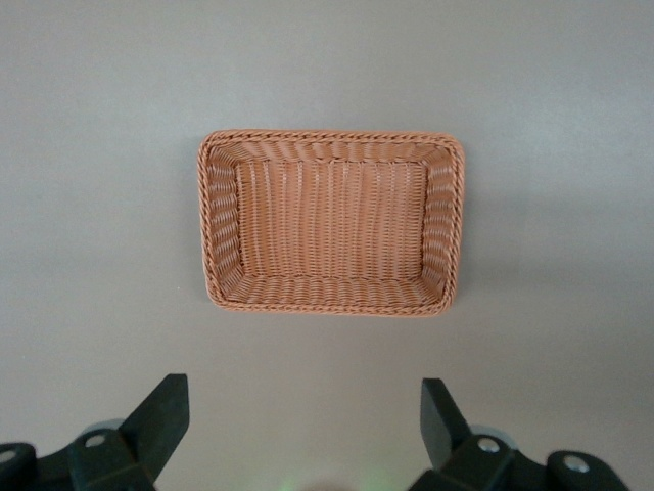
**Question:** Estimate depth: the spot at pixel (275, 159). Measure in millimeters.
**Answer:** 560 millimeters

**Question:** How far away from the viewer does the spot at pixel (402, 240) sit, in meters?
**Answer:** 0.588 meters

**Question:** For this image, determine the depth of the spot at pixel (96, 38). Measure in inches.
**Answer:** 21.4 inches

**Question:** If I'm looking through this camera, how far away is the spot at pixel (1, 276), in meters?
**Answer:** 0.623 meters

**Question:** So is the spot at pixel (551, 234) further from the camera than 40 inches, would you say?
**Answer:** No

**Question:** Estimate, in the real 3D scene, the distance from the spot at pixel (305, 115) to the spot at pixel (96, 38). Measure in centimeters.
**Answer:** 30.6 centimeters

